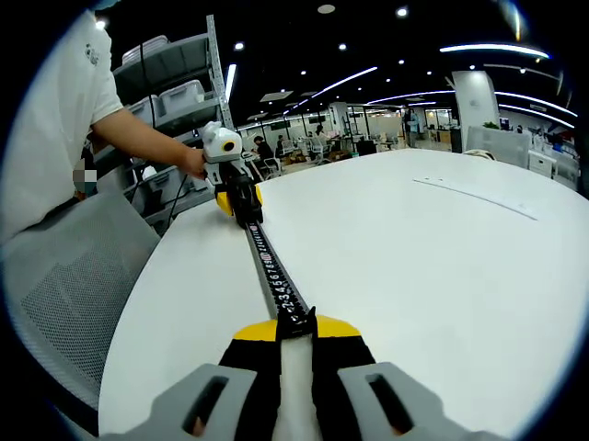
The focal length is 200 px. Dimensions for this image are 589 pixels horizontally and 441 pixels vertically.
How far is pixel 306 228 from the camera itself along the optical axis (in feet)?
0.898

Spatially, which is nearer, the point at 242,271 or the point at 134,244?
the point at 242,271

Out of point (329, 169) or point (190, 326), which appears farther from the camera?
point (329, 169)

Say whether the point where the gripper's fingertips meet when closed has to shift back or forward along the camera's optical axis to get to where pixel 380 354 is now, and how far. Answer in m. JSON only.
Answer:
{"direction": "back", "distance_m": 0.031}

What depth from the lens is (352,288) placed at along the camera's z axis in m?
0.154

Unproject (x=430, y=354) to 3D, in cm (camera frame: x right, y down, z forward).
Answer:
(8.2, 7.9, 8.0)

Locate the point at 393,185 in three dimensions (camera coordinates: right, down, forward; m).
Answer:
(0.205, -0.090, 0.372)

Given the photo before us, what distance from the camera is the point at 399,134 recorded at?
479.1 centimetres

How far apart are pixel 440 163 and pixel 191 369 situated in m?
0.759

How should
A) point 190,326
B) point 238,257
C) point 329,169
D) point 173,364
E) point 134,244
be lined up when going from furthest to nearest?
point 329,169 > point 134,244 > point 238,257 > point 190,326 > point 173,364

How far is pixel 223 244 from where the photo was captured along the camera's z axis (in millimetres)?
284

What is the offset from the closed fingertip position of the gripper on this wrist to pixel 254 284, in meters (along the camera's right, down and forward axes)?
(-0.047, -0.005, 0.061)

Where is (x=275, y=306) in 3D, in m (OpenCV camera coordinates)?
(-0.016, 0.058, 0.134)

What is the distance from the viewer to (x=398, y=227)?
0.727 feet

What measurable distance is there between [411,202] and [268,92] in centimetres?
574.4

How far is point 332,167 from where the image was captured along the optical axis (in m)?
0.666

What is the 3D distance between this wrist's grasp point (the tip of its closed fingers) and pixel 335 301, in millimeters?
33

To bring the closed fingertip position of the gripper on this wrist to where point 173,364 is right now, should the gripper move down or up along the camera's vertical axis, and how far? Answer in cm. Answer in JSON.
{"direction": "down", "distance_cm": 4.9}

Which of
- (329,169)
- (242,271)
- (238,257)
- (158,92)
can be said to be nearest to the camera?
(242,271)

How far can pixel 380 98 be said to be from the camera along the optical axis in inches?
190.08

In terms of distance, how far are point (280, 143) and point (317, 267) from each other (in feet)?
18.917

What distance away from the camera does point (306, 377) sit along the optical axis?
0.303 feet

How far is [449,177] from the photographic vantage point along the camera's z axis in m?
0.349

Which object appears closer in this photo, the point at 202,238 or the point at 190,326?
the point at 190,326

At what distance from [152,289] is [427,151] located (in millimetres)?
1121

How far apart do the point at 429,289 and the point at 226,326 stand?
0.170 meters

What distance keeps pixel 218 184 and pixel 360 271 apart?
0.992 ft
